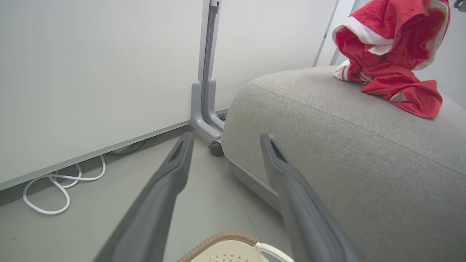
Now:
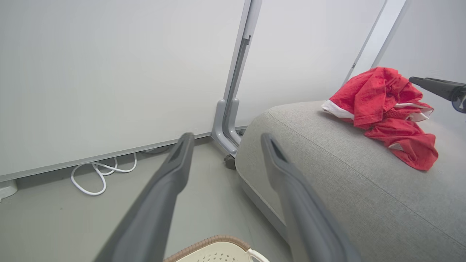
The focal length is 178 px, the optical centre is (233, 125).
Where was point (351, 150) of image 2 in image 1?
[354, 107]
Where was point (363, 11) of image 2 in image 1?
out of view
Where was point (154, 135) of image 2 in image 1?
[122, 131]
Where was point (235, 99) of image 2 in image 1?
[211, 79]
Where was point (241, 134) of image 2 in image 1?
[223, 118]
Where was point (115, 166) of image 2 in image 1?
[78, 174]
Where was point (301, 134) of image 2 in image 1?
[295, 99]
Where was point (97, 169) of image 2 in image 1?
[55, 182]
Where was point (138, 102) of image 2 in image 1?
[92, 91]
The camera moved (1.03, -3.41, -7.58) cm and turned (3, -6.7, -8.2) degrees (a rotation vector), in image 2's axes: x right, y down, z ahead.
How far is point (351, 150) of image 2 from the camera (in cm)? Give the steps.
Match in image 1: (354, 107)
Lens distortion: small
Corrected for the turn = (354, 107) rotated by (-3, 6.7, 8.2) degrees = (388, 136)
Shift in x = 388 - 351 = 37 px
Pixels from centre = 388 - 233 = 155 px
Depth = (focal length * move right - pixels from centre * move ahead) / shift = (178 * 1.03 - 155 * (-7.58)) / 37 = (183.34 - (-1174.9)) / 37 = 1358.24 / 37 = 36.7 cm
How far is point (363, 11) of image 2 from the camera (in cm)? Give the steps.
Match in image 1: out of view, so can't triangulate
Depth by eye ~ 98.4 cm
